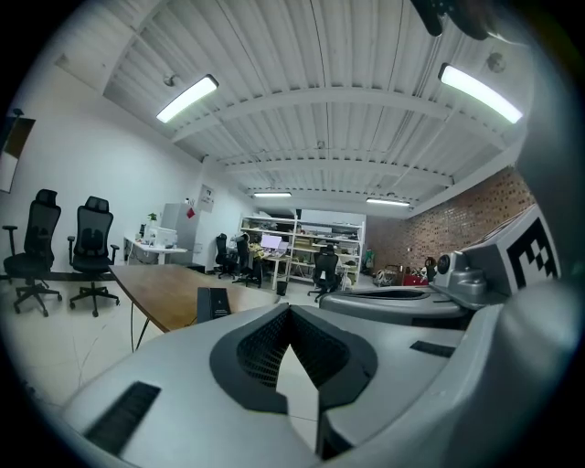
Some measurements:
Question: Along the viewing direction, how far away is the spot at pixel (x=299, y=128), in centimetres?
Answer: Close to 182.5 centimetres.

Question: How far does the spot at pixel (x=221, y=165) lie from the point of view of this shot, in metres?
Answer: The depth is 3.139 metres.

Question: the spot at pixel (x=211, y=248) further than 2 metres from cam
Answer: Yes

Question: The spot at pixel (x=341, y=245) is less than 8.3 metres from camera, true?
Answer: Yes

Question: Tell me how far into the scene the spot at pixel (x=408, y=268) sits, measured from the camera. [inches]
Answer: Looks like 122.3 inches.

